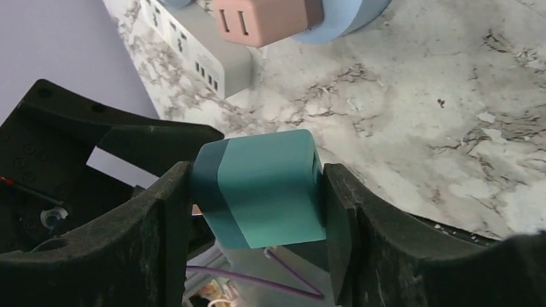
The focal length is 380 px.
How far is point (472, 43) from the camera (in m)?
0.182
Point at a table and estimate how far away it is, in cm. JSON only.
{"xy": [518, 104], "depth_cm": 17.9}
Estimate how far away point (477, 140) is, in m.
0.206
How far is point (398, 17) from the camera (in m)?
0.208
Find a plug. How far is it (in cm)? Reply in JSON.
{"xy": [259, 189], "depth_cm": 13.0}
